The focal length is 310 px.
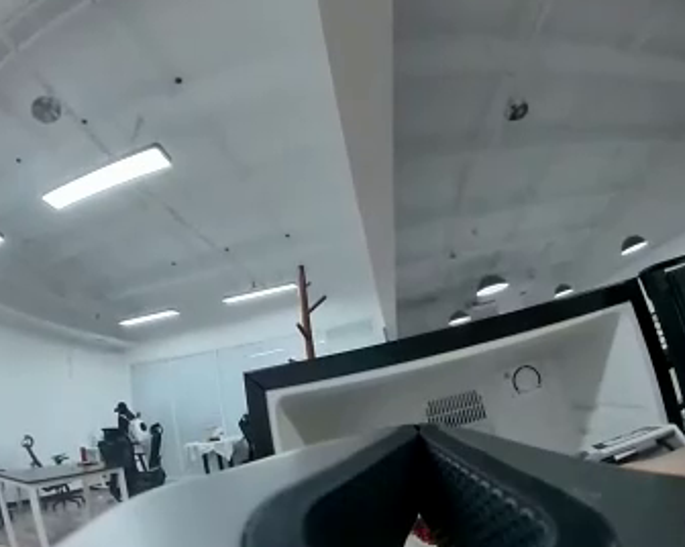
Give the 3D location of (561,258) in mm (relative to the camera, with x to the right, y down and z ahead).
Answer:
(4003, -306, 4750)

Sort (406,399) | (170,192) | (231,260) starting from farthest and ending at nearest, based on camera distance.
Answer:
1. (231,260)
2. (170,192)
3. (406,399)

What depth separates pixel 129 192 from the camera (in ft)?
10.362

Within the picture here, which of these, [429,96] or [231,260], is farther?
[231,260]

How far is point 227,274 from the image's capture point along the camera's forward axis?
17.351ft

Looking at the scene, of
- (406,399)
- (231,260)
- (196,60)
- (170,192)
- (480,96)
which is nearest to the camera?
(406,399)

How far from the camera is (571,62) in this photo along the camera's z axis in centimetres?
201.7

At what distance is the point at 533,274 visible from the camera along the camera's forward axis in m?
5.037

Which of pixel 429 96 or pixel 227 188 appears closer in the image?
pixel 429 96

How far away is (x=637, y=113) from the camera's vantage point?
2.426 metres

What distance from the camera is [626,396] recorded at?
0.746 ft

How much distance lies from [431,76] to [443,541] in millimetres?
2924

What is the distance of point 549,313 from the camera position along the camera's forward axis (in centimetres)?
24.5

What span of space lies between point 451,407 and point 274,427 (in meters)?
0.269

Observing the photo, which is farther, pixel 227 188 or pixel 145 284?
pixel 145 284

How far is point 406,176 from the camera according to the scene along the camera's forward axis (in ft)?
11.384

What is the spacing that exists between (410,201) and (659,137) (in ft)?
12.403

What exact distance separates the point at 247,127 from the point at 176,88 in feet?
2.336

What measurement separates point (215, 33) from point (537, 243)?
5182 mm

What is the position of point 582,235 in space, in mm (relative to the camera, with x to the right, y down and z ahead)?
(4170, -704, 4366)

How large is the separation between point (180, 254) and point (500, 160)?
4.560m

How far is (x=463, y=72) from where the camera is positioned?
224.4 centimetres

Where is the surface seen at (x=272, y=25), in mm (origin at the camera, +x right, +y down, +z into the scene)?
(-565, -1724, 1864)
